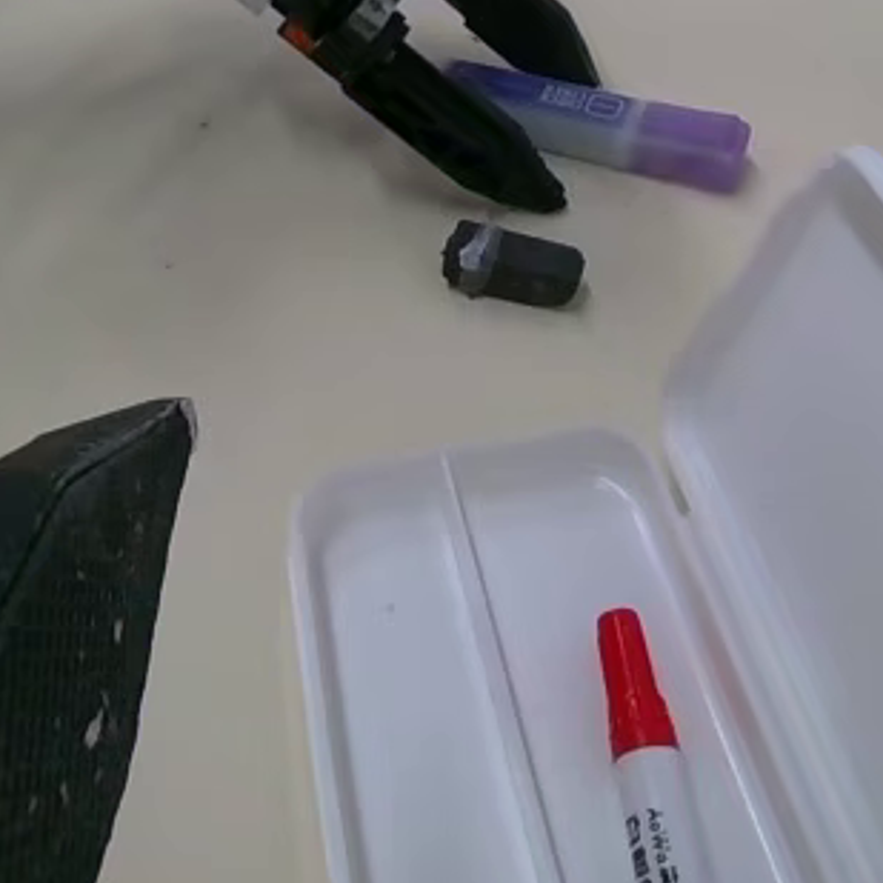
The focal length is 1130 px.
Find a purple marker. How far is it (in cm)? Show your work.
Position in the image: (578, 121)
Endpoints: (587, 162), (601, 92)
Apparent span = √((601 − 587)² + (162 − 92)²) = 71 px
Physical span ≈ 2.3 cm
Depth = focal length × physical span / apparent span = 1130 × 2.3 / 71 = 36.6 cm
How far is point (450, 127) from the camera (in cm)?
33.6
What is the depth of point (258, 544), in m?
0.27
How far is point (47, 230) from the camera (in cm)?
34.2
